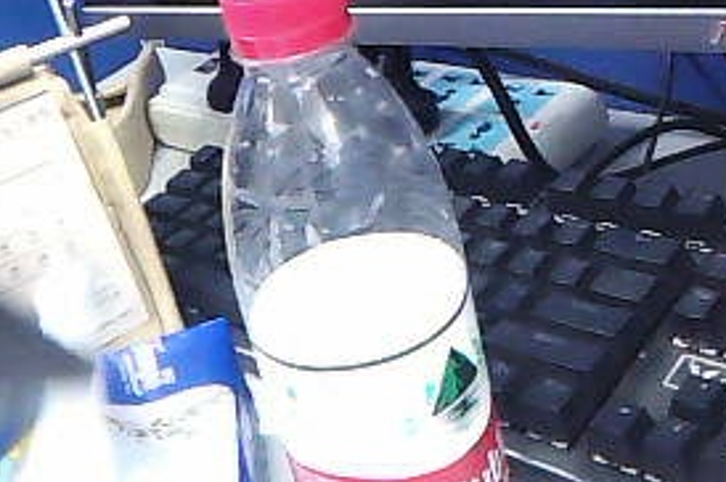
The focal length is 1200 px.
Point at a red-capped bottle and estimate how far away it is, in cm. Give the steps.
Position in the image: (340, 221)
Endpoints: (246, 318), (465, 267)
Span in the image = √((465 - 246)² + (318 - 267)²) = 225 px
Physical span ≈ 6.1 cm
Depth = focal length · physical span / span in the image = 1200 · 6.1 / 225 = 32.5 cm
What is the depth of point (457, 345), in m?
0.325
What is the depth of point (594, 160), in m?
0.594
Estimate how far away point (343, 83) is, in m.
0.304
